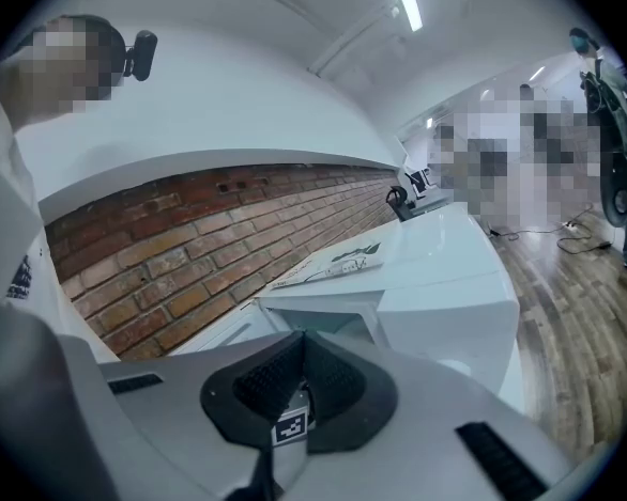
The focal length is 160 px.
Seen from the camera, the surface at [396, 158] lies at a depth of 256.4 cm.
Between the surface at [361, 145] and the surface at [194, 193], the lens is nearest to the surface at [194, 193].
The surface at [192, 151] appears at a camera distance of 33.0 cm.
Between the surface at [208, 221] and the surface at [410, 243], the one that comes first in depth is the surface at [410, 243].
